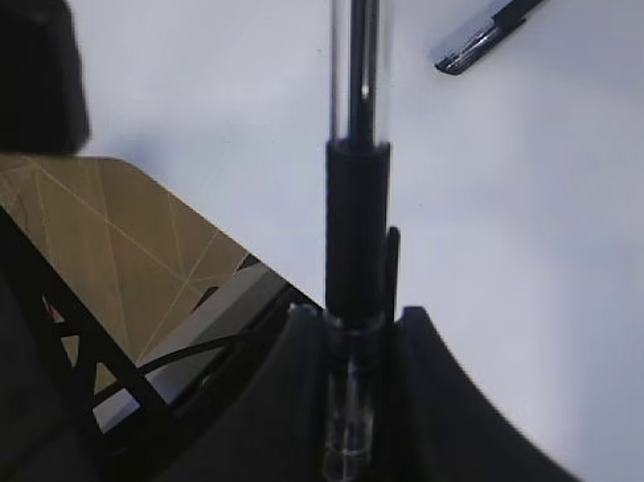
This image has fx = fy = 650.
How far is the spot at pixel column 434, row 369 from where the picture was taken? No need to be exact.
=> The camera sees the spot at pixel column 434, row 369 at a depth of 0.09 meters.
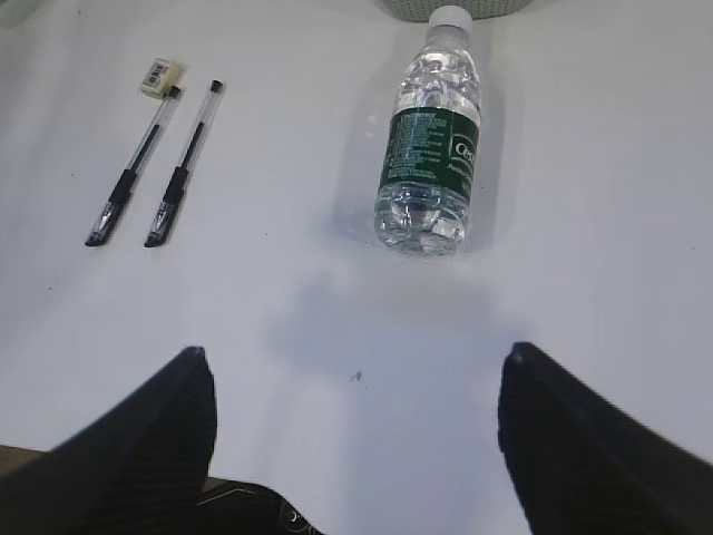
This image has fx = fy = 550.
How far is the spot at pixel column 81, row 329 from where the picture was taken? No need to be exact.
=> The camera sees the spot at pixel column 81, row 329 at a depth of 0.42 meters.
